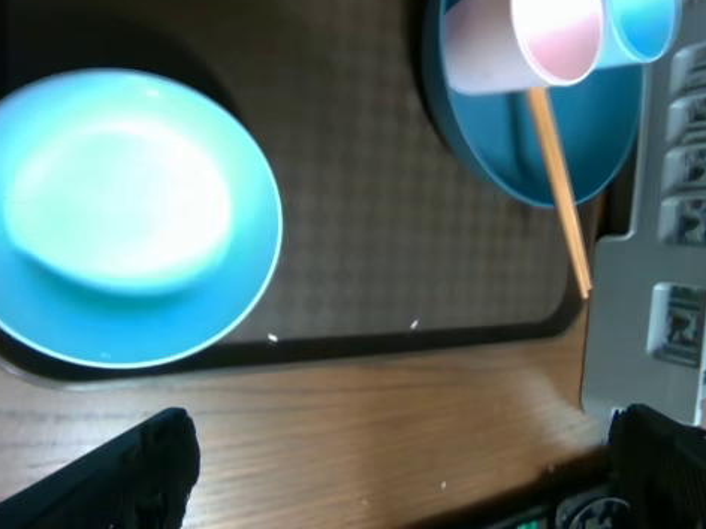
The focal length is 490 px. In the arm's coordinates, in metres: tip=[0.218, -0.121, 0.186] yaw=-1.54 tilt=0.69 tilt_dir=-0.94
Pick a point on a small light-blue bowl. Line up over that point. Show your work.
Small light-blue bowl: pixel (103, 322)
Spot straight below the gripper: (202, 304)
Offset right in the image ≈ -0.040 m
Offset up in the image ≈ -0.005 m
Image right, in the arm's axes = (cos(yaw), sin(yaw)) = (cos(-1.54), sin(-1.54)) = (0.031, -1.000)
Image up, in the arm's axes = (-sin(yaw), cos(yaw)) = (1.000, 0.031)
Move = offset right · image right + offset up · image up = -0.040 · (0.031, -1.000) + (-0.005) · (1.000, 0.031) = (-0.006, 0.040) m
Goal = tip + move = (0.218, -0.121) + (-0.006, 0.040) = (0.212, -0.081) m
Length of the move = √((-0.006)² + 0.040²) = 0.040 m
Lined up before the move (within 0.02 m)? 0.040 ≥ 0.02, so no
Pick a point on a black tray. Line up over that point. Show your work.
Black tray: pixel (87, 38)
Spot straight below the gripper: (202, 304)
Offset right in the image ≈ -0.042 m
Offset up in the image ≈ 0.122 m
Image right, in the arm's axes = (cos(yaw), sin(yaw)) = (cos(-1.54), sin(-1.54)) = (0.031, -1.000)
Image up, in the arm's axes = (-sin(yaw), cos(yaw)) = (1.000, 0.031)
Move = offset right · image right + offset up · image up = -0.042 · (0.031, -1.000) + 0.122 · (1.000, 0.031) = (0.121, 0.046) m
Goal = tip + move = (0.218, -0.121) + (0.121, 0.046) = (0.339, -0.075) m
Length of the move = √(0.121² + 0.046²) = 0.129 m
Lined up before the move (within 0.02 m)? 0.129 ≥ 0.02, so no
